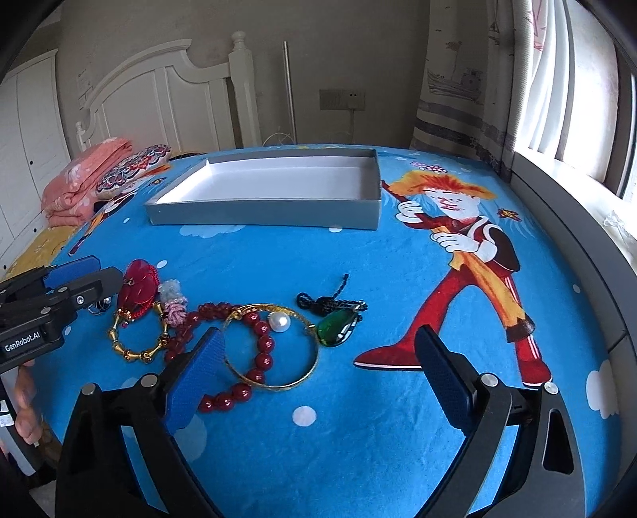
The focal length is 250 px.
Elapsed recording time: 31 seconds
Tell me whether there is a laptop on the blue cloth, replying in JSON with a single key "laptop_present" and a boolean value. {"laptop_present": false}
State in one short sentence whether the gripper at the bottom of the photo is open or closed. The gripper is open.
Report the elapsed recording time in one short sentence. The elapsed recording time is 31 seconds.
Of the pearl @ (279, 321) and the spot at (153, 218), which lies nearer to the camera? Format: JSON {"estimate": "pearl @ (279, 321)"}
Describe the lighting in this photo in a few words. Daylight from the window at right
